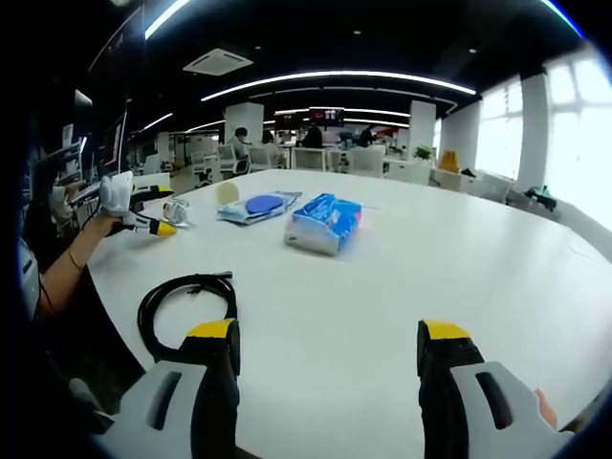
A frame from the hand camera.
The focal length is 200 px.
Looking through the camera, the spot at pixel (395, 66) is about 2757 millimetres away.
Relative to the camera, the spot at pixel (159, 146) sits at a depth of 3892 millimetres.
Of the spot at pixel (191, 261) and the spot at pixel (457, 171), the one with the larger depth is the spot at pixel (457, 171).
